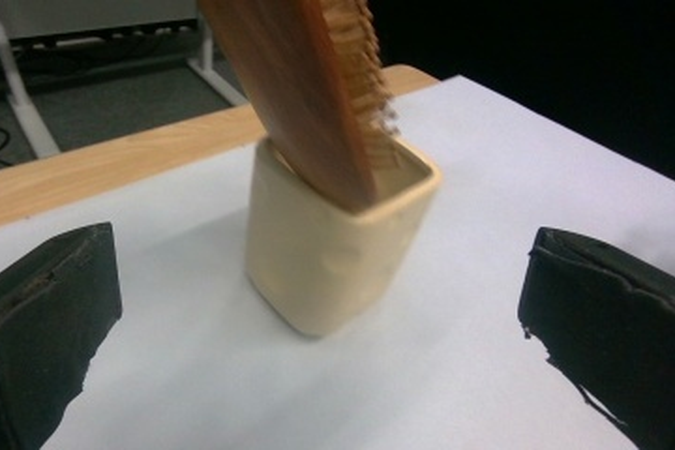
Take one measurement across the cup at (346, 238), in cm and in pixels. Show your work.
Actual size ≈ 9.9 cm
Endpoints: (246, 238), (413, 238)
Size in the image = 413 - 246 = 167 px
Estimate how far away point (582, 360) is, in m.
0.07
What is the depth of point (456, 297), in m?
0.30
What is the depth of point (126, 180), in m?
0.36
